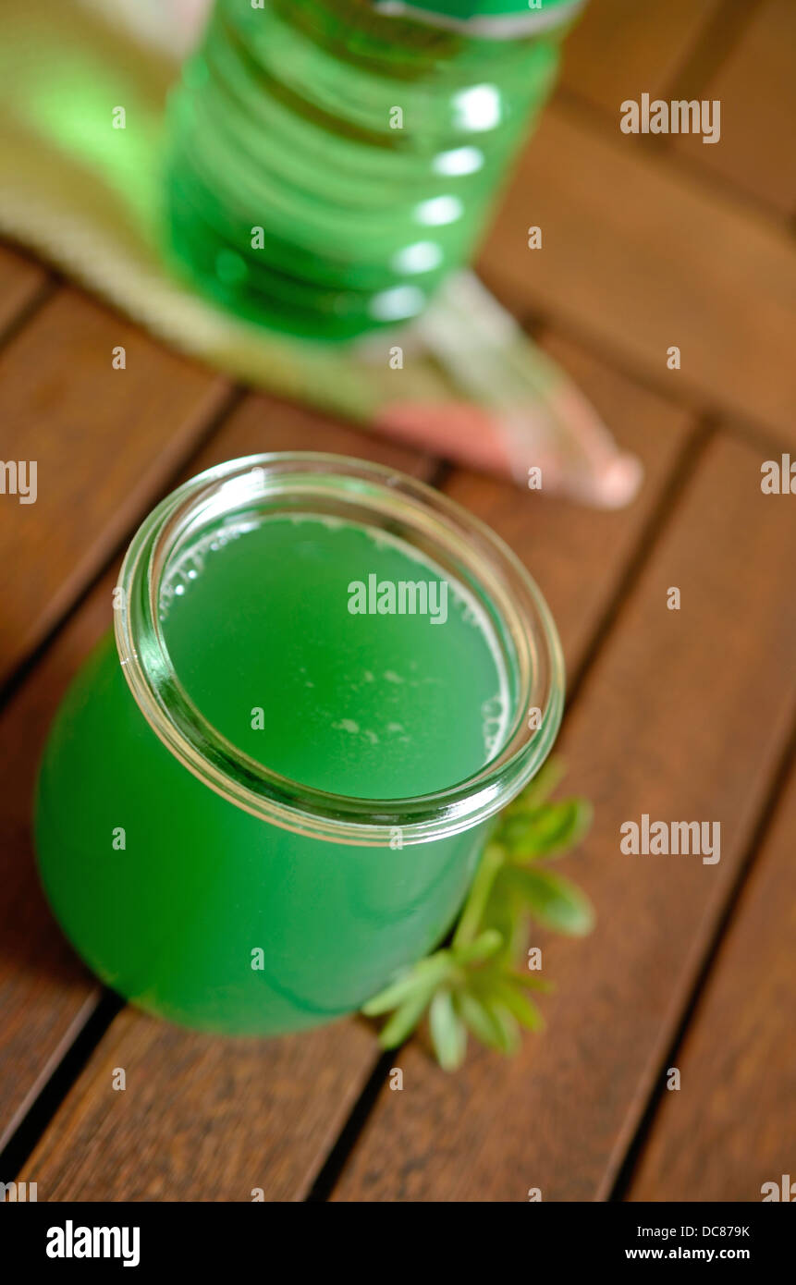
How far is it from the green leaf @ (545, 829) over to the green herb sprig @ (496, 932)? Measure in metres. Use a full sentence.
Measured in 3D, the distance from the green leaf @ (545, 829) to the green herb sprig @ (496, 932) is 0.021 m.
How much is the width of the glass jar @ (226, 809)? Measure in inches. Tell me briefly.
In reality, the glass jar @ (226, 809) is 3.6 in wide.
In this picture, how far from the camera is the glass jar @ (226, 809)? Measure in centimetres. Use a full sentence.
Looking through the camera, the glass jar @ (226, 809) is about 30.0 cm away.
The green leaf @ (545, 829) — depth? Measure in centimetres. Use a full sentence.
The distance from the camera to the green leaf @ (545, 829) is 37.6 cm.
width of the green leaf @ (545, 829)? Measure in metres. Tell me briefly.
The breadth of the green leaf @ (545, 829) is about 0.009 m.
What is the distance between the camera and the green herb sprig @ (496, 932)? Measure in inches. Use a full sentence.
Seen from the camera, the green herb sprig @ (496, 932) lies at a depth of 14.6 in.
